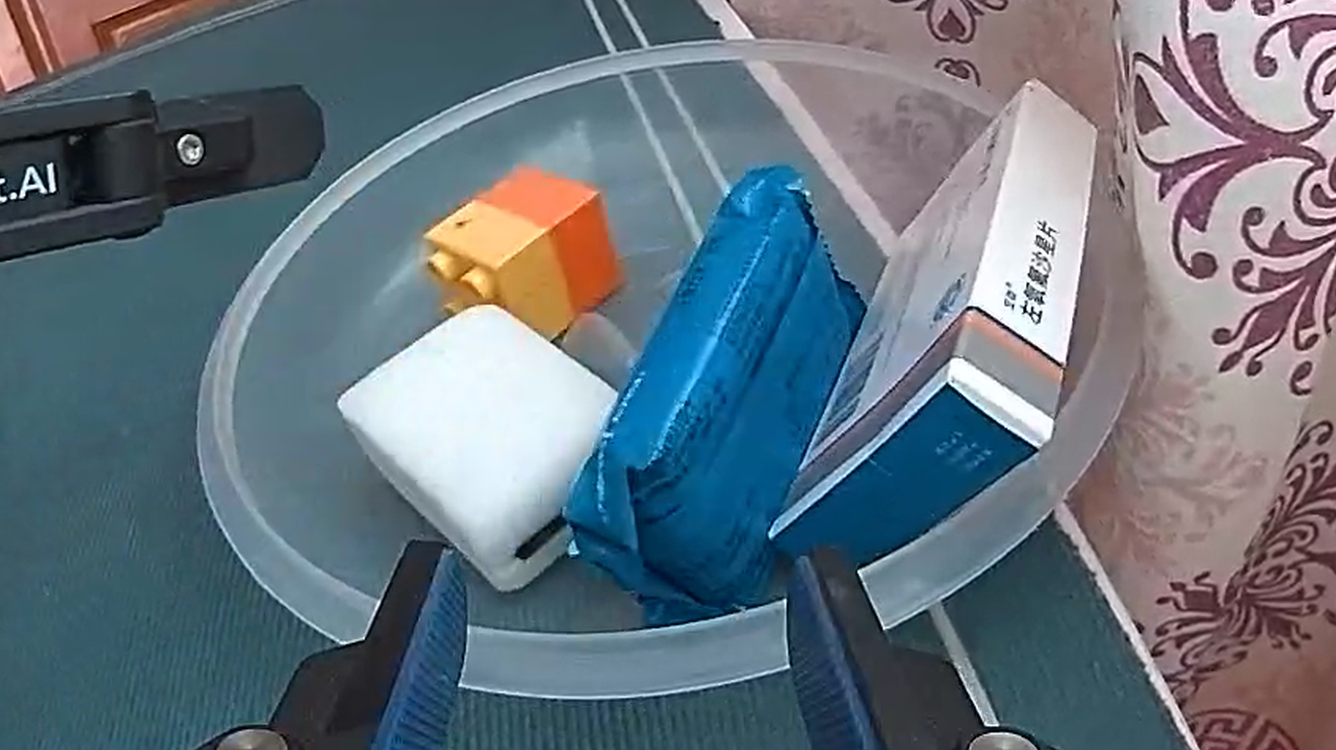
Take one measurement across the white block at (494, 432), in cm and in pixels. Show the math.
Physical span: about 4.6 cm
Opposite edges: (417, 510), (570, 357)
Span in the image = sqrt((570 - 417)^2 + (510 - 357)^2) = 216 px
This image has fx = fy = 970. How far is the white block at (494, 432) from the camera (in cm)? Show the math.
Distance = focal length * physical span / span in the image = 970 * 4.6 / 216 = 20.7 cm
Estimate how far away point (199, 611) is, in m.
0.212
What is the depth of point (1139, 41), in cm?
14.4
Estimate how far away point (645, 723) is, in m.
0.172
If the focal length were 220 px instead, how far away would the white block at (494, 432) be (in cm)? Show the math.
Distance = focal length * physical span / span in the image = 220 * 4.6 / 216 = 4.7 cm
